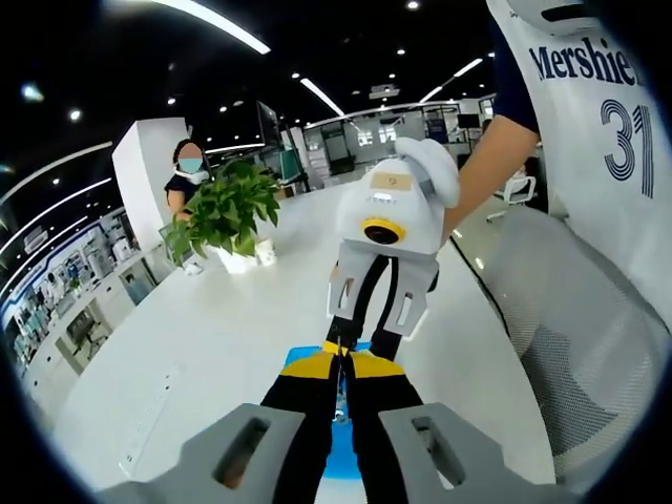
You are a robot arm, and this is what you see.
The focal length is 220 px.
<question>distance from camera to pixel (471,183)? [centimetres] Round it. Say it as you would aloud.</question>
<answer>twenty-two centimetres</answer>
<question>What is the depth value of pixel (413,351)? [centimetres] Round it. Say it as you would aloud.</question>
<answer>twenty-eight centimetres</answer>
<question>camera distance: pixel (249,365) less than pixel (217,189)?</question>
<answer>yes</answer>
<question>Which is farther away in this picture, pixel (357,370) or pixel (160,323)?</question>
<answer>pixel (160,323)</answer>
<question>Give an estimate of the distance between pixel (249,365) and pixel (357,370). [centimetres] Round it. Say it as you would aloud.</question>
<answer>thirty-one centimetres</answer>
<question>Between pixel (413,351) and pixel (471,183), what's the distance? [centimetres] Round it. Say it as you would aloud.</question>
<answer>twenty-four centimetres</answer>
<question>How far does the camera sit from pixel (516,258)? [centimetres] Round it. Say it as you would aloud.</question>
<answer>twenty-eight centimetres</answer>
